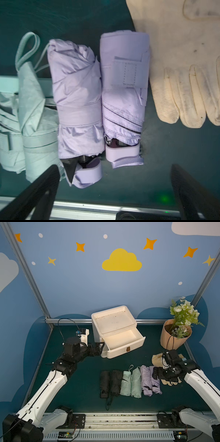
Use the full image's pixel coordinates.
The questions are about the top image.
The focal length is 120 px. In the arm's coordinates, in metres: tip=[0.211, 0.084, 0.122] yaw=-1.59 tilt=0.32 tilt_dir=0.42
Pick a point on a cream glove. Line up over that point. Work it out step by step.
Cream glove: pixel (199, 66)
Going straight down, the gripper lands at: (121, 132)
Gap right in the image ≈ 0.108 m
Gap up in the image ≈ 0.087 m
Image right, in the arm's axes = (cos(yaw), sin(yaw)) = (cos(-1.59), sin(-1.59)) = (-0.019, -1.000)
Image up, in the arm's axes = (-sin(yaw), cos(yaw)) = (1.000, -0.019)
Move = gap right × image right + gap up × image up = 0.108 × (-0.019, -1.000) + 0.087 × (1.000, -0.019) = (0.085, -0.110) m
Target = tip + move = (0.211, 0.084) + (0.085, -0.110) = (0.296, -0.026) m
Distance to move = √(0.085² + (-0.110)²) = 0.139 m
Lined up before moving (within 0.02 m)? 0.139 ≥ 0.02, so no
